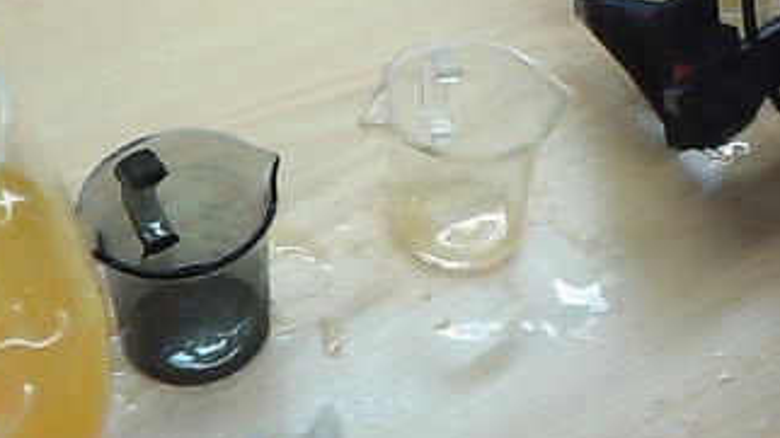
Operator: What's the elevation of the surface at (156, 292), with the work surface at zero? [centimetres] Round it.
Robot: 4
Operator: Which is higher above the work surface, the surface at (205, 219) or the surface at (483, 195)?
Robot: surface at (205, 219)
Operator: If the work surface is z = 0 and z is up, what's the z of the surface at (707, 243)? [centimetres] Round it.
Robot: 0
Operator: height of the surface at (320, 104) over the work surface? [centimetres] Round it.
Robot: 0
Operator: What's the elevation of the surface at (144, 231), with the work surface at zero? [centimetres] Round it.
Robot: 4
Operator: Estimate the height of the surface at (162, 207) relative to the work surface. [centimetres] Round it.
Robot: 5
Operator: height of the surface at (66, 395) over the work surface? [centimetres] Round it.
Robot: 15
